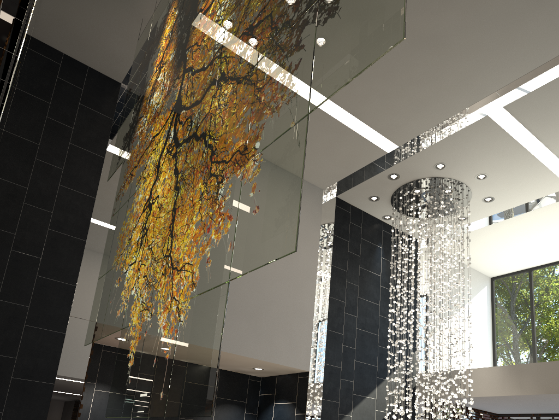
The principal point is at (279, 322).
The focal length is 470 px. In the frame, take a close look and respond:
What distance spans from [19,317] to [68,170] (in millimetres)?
1825

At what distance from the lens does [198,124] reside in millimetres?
2775

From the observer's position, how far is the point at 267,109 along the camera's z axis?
2.08m

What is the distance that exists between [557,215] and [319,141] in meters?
4.48

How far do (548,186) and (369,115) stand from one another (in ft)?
10.7

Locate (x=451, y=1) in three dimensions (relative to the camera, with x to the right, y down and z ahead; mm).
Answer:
(1684, -3137, 4603)

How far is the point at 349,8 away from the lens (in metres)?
1.73

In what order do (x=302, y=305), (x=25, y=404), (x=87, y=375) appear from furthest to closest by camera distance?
(x=302, y=305)
(x=87, y=375)
(x=25, y=404)

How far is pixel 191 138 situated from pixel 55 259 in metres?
3.14

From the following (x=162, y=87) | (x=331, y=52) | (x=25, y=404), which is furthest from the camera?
(x=25, y=404)

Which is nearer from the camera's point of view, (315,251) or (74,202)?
(74,202)

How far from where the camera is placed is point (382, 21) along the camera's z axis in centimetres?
154

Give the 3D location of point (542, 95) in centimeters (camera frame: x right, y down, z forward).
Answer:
(314, -271, 562)

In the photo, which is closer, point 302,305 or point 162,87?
point 162,87

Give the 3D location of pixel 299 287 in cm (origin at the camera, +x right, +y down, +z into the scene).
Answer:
(32, -55, 736)

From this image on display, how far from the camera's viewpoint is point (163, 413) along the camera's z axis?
221cm

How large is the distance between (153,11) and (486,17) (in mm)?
3444

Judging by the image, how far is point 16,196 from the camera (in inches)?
201

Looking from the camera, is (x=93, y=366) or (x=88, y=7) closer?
(x=88, y=7)

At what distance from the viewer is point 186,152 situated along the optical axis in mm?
2831

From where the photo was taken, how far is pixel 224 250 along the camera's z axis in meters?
2.09

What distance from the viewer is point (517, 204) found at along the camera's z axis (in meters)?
7.90

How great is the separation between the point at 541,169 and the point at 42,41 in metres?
6.89
